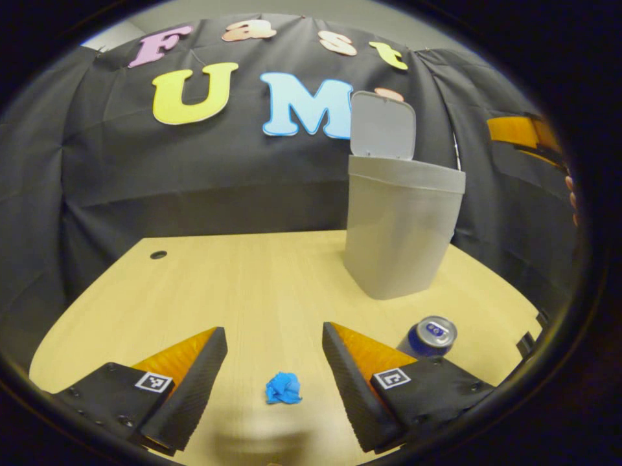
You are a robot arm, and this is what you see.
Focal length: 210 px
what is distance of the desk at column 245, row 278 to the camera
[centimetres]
46.6 centimetres
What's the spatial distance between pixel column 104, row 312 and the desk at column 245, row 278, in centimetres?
36.1 centimetres
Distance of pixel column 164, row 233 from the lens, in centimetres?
65.5 centimetres
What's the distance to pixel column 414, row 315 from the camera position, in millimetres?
362 millimetres
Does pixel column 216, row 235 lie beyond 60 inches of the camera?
no
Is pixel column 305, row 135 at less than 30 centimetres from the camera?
no
